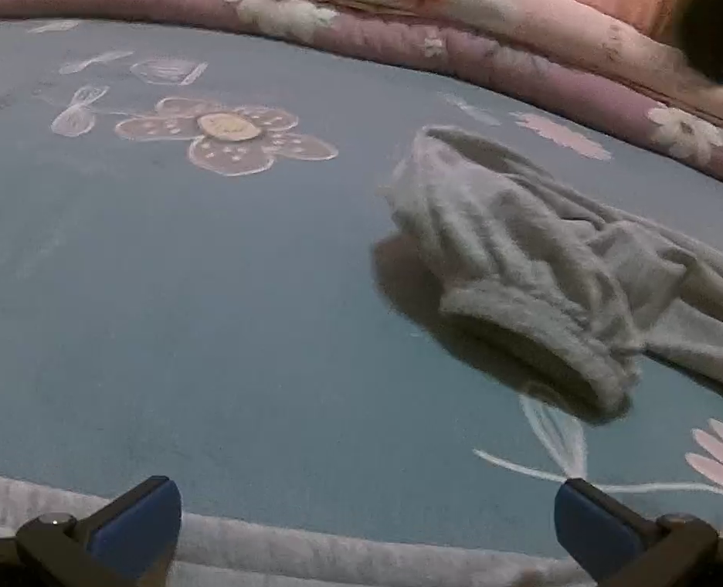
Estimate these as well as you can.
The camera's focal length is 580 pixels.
Input: Estimate how far the spot at 539,497 lies from the spot at 290,177 in the physical scene. [cm]
Output: 26.9 cm
Input: Say the depth of the spot at 651,51. [cm]
Output: 83.2 cm
Input: What's nearer the camera in this picture, the spot at 539,497 or the spot at 352,144?
Output: the spot at 539,497
